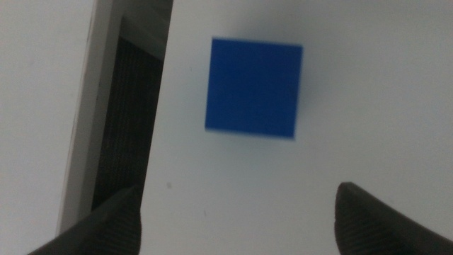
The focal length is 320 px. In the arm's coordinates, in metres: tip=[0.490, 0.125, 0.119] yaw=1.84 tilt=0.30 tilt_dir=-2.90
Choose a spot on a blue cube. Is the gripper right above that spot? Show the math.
Blue cube: at (253, 86)
Where the gripper would land: (231, 160)
Gap right in the picture ~ 0.014 m
Gap up in the picture ~ 0.049 m
Picture right, in the arm's axes = (cos(yaw), sin(yaw)) = (cos(1.84), sin(1.84)) = (-0.266, 0.964)
Picture up, in the arm's axes = (-sin(yaw), cos(yaw)) = (-0.964, -0.266)
Move = gap right * picture right + gap up * picture up = 0.014 * (-0.266, 0.964) + 0.049 * (-0.964, -0.266) = (-0.051, 0.000) m
Goal = tip + move = (0.490, 0.125) + (-0.051, 0.000) = (0.439, 0.125) m
Length of the move = sqrt((-0.051)**2 + 0.000**2) = 0.051 m
Lined up (within 0.02 m)? 0.051 >= 0.02, so no
